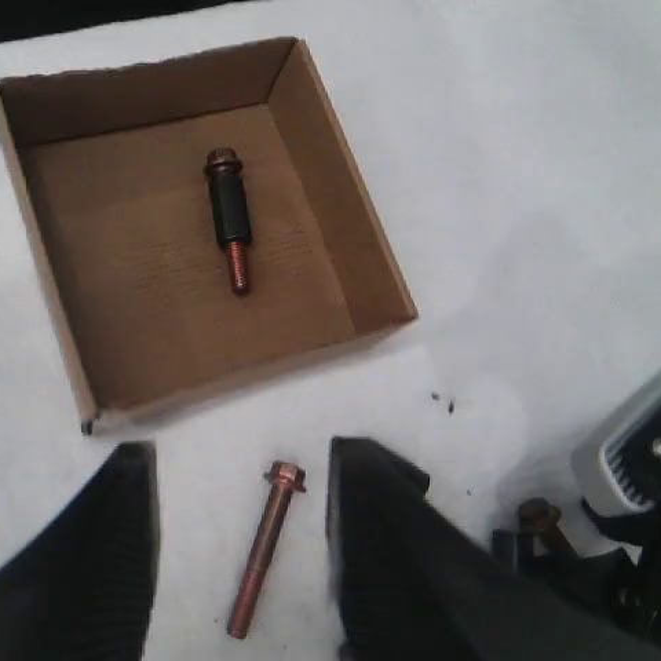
[INFO] the black sleeve overall length (cm): 3.5
[INFO] the black sleeve_width (cm): 1.7
[INFO] the loose copper bolt depth estimate (cm): 29.5
[INFO] depth of the black sleeve (cm): 33.4
